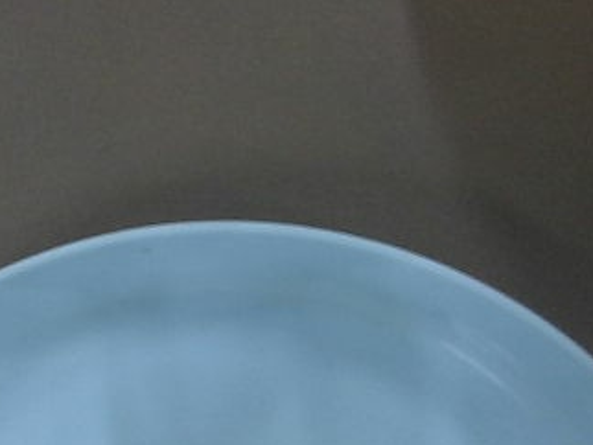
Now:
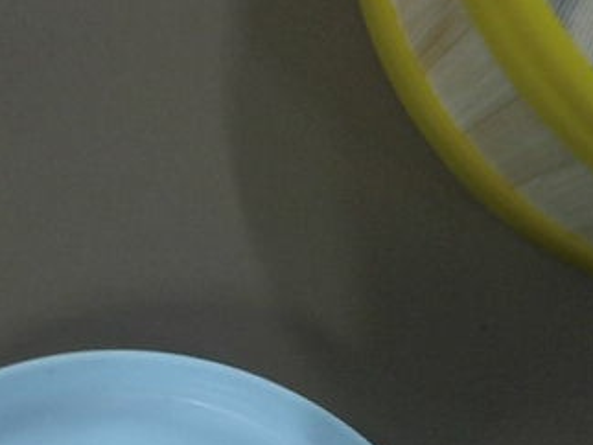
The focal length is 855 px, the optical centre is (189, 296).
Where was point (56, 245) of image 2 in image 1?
[149, 79]
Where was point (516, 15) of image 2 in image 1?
out of view
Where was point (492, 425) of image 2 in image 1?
out of view
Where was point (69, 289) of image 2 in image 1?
[165, 141]
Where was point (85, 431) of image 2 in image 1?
[185, 332]
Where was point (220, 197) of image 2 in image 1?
[378, 17]
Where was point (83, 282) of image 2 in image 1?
[185, 131]
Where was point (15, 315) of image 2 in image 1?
[92, 174]
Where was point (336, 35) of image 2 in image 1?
out of view
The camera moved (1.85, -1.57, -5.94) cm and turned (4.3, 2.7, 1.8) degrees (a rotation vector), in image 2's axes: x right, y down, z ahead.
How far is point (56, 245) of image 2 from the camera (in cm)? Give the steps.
Match in image 1: (149, 79)
Lens distortion: small
Without the rotation = (149, 79) rotated by (-4.3, -2.7, -1.8) degrees = (104, 147)
Parallax in y = 147 − 245 = -98 px
Pixels from centre = 147 − 296 = -149 px
Depth = (focal length × move down − pixels from centre × move ahead) ÷ parallax = (855 × (-1.57) − (-149) × (-5.94)) ÷ (-98) = (-1342.35 − 885.06) ÷ (-98) = -2227.41 ÷ (-98) = 22.7 cm
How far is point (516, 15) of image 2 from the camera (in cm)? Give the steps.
Match in image 1: out of view, so can't triangulate
Depth ≈ 16.6 cm
